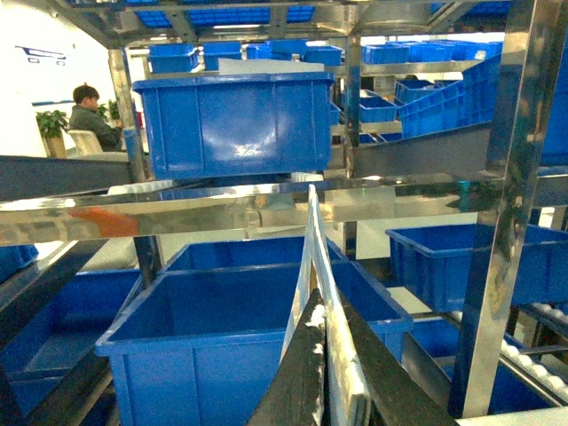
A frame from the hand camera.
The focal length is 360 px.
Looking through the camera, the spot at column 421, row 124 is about ninety-three centimetres away.
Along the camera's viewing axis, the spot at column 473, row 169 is forty-seven centimetres out.
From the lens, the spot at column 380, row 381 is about seven centimetres away.
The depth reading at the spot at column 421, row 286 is one hundred centimetres.
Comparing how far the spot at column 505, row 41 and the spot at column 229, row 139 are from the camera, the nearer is the spot at column 505, row 41.
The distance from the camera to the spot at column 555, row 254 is ninety-three centimetres.
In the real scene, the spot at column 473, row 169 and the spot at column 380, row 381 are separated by forty-seven centimetres, point to point.
